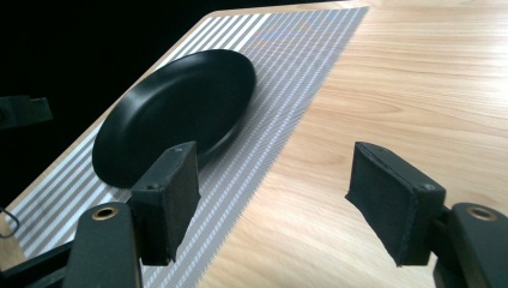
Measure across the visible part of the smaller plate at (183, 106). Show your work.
True span ≈ 20.5 cm
Opposite edges: (101, 179), (248, 61)
Apparent span = sqrt((248 - 101)^2 + (179 - 61)^2) = 189 px
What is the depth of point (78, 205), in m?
0.30
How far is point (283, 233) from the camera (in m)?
0.19
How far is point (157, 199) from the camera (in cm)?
6.8
